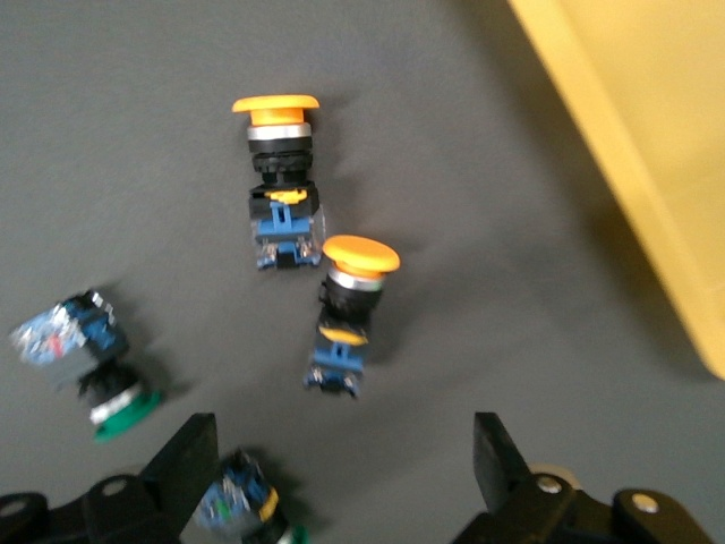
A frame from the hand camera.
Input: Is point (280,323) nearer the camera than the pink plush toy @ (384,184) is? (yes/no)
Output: pink plush toy not visible
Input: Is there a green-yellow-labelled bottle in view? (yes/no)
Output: no
